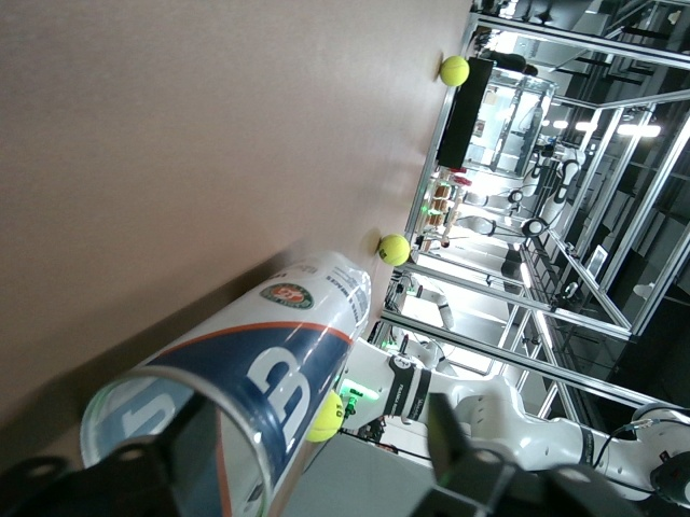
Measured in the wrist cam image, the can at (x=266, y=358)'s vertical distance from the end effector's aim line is 0.023 meters up.
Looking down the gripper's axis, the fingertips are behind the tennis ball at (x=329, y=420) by 0.314 meters.
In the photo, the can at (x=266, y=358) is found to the left of the gripper.
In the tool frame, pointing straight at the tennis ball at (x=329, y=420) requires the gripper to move down.
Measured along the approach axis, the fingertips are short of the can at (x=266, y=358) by 0.008 meters.
